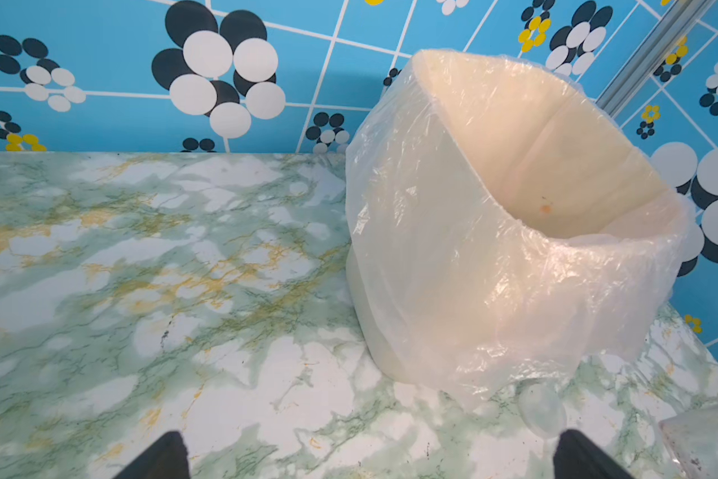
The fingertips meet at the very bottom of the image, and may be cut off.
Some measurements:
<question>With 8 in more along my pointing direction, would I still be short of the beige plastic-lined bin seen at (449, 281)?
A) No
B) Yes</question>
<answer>A</answer>
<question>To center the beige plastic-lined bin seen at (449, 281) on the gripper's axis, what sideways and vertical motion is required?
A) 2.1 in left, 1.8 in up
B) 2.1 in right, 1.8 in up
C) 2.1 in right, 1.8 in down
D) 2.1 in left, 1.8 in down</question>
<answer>C</answer>
